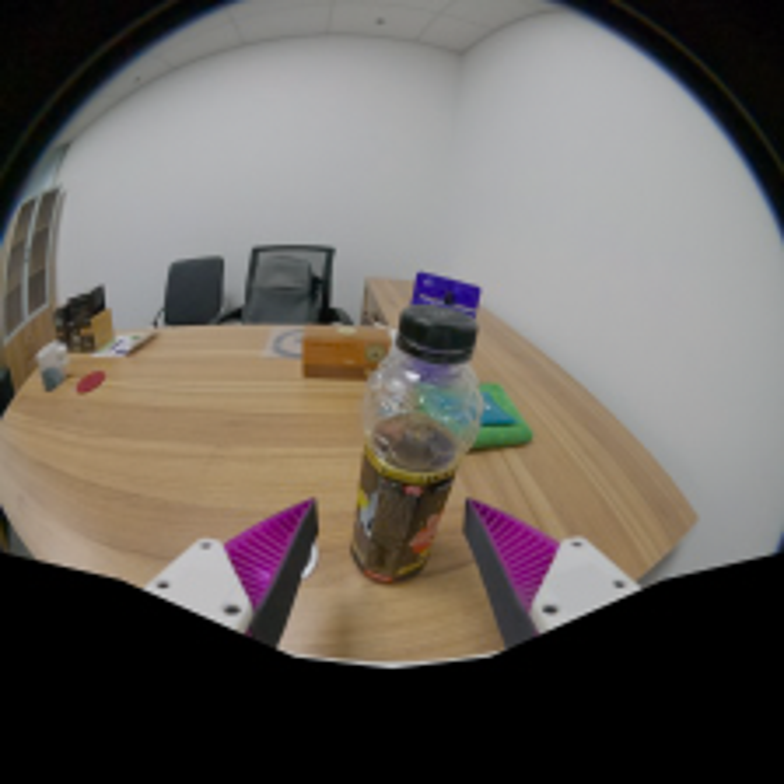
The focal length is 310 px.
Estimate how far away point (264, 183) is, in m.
1.361
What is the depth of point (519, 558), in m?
0.096
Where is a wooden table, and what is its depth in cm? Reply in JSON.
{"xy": [211, 421], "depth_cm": 39.0}
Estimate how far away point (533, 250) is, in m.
0.919
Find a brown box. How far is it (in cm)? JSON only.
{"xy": [341, 351], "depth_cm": 52.5}
